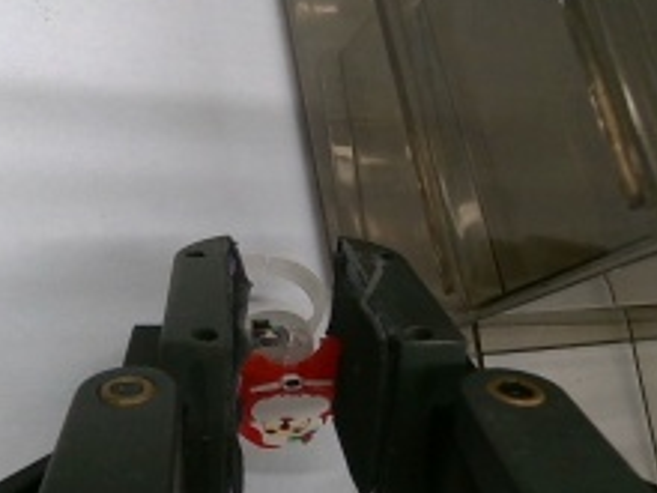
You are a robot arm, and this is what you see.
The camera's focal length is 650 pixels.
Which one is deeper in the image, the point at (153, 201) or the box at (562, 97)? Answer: The point at (153, 201)
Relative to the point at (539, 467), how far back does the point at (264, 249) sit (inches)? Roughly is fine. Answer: Approx. 3 in
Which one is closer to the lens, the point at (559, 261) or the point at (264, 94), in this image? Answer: The point at (559, 261)
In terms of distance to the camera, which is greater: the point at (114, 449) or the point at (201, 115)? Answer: The point at (201, 115)
